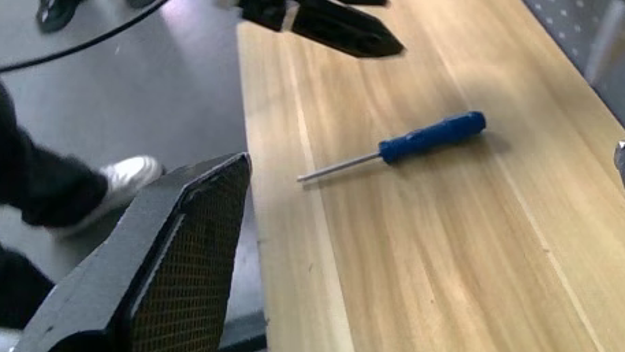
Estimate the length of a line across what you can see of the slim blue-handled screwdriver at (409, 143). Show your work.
True size: about 15.5 cm
Edges: (299, 181), (484, 119)
Size in the image = sqrt((484 - 299)^2 + (181 - 119)^2) = 195 px
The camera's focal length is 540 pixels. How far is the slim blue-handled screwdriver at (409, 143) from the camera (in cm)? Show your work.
Distance from the camera = focal length * true size / size in the image = 540 * 15.5 / 195 = 42.9 cm
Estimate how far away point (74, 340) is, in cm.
5.6
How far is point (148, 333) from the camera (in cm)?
6.2
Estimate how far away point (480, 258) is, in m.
0.357
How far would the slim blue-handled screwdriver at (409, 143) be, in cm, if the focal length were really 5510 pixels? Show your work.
Distance from the camera = focal length * true size / size in the image = 5510 * 15.5 / 195 = 438.0 cm
